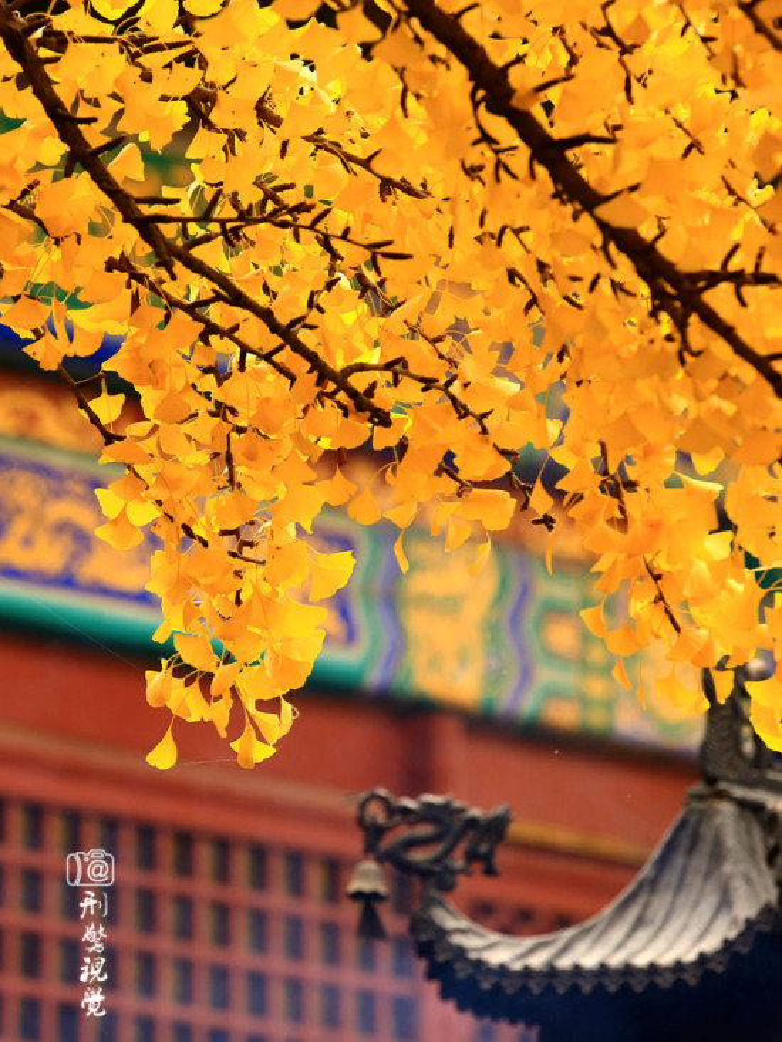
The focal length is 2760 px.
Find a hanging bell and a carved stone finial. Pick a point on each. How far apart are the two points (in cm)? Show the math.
Hanging bell: at (368, 897), depth ≈ 495.9 cm
Carved stone finial: at (430, 835), depth ≈ 490.0 cm
Gap across the image ≈ 16.1 cm
Depth gap = 495.9 - 490.0 = 5.9 cm
Distance = sqrt(gap across the image^2 + depth gap^2) = sqrt(16.1^2 + 5.9^2) = 17.1 cm
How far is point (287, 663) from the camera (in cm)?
291.7
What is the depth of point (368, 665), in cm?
579.6
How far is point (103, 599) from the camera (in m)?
5.495
